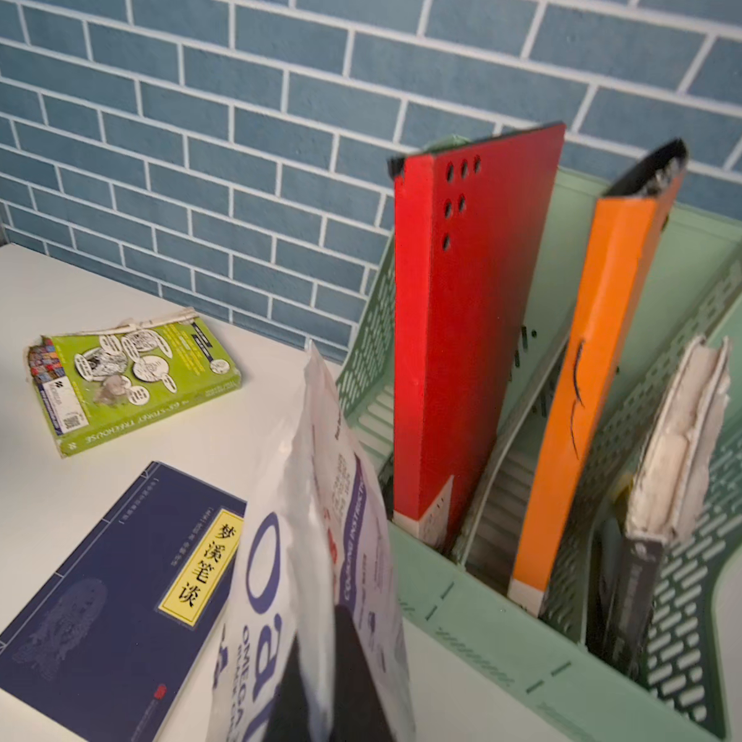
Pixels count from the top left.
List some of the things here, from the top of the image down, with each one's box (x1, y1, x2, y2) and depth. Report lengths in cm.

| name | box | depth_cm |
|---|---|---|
| red folder | [391, 124, 565, 547] | 23.2 |
| orange folder | [508, 139, 688, 616] | 16.0 |
| green book | [27, 309, 241, 456] | 43.7 |
| worn black book | [595, 538, 665, 679] | 23.1 |

